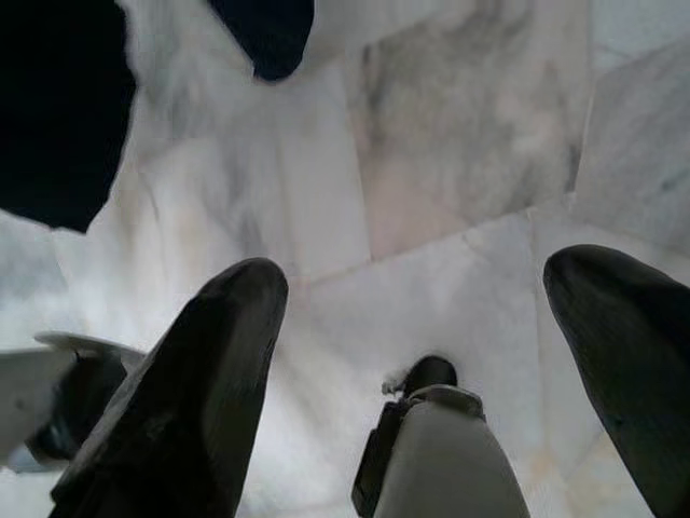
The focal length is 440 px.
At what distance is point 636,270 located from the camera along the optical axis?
0.260 ft

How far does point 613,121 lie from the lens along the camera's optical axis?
0.57 metres

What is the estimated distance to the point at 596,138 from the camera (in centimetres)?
57.1

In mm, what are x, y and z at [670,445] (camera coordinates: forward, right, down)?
(64, 48, 28)

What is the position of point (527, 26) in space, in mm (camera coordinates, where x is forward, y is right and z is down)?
(582, 243, -304)

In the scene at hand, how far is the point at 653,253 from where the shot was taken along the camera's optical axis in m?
0.56

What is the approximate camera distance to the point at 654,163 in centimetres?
56.2

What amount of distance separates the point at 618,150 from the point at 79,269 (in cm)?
80.9

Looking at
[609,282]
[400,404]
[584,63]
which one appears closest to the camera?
[609,282]

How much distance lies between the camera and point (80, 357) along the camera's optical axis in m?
0.34

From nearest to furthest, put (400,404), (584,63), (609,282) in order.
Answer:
(609,282) → (400,404) → (584,63)

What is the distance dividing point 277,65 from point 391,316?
1.258 ft

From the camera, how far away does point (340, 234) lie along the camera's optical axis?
625 millimetres

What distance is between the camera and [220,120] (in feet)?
2.12

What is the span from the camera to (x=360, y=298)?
621 mm

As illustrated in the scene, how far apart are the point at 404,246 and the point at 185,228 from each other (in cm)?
33.2

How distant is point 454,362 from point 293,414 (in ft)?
0.82

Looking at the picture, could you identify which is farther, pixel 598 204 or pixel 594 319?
pixel 598 204

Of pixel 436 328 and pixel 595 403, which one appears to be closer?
pixel 595 403

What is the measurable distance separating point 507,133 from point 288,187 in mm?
313

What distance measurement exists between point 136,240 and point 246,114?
0.849 ft

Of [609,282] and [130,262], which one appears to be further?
[130,262]

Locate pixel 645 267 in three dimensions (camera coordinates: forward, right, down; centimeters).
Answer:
(8.1, 5.6, 0.3)
